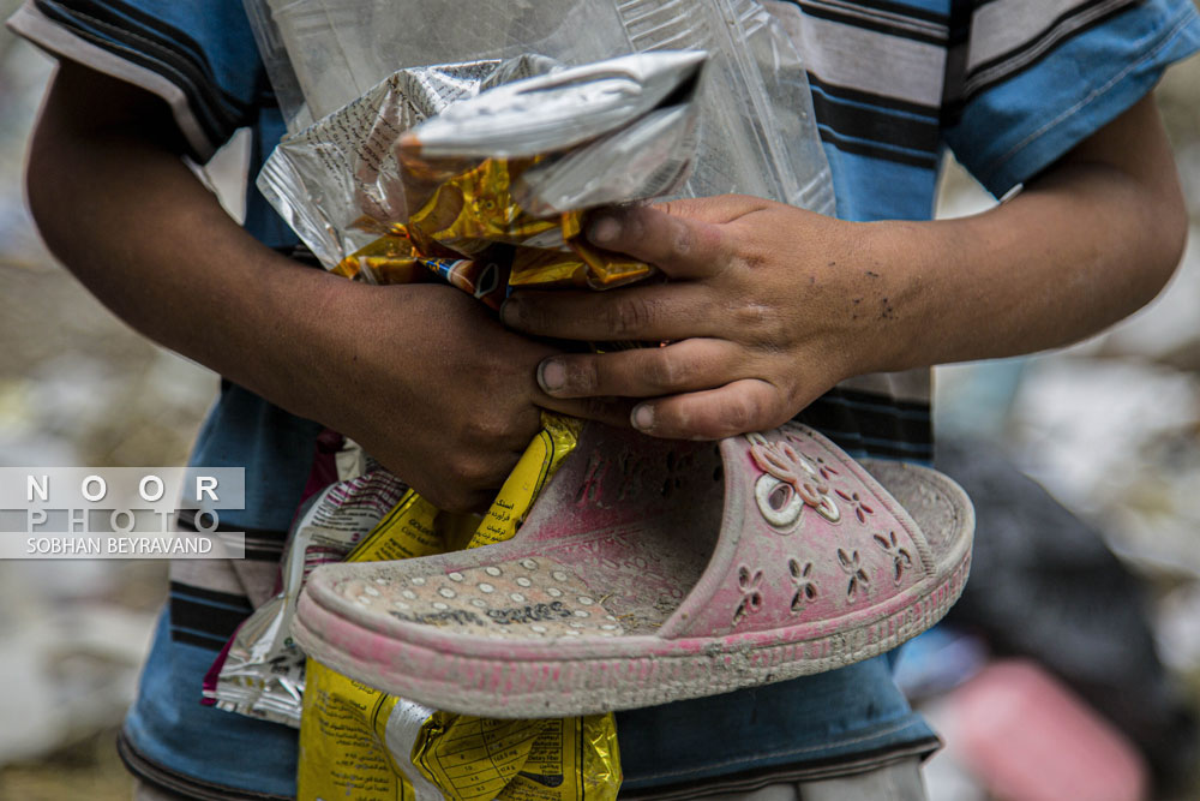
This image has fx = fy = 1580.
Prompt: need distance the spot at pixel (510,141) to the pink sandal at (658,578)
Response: roughly 18.5 centimetres

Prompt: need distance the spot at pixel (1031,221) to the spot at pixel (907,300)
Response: roughly 9.6 centimetres

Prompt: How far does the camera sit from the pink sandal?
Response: roughly 57.2 centimetres

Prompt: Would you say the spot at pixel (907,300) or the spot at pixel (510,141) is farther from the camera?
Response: the spot at pixel (907,300)

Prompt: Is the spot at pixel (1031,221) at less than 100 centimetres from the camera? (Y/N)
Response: Y

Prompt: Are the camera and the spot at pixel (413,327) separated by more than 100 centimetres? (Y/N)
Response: N

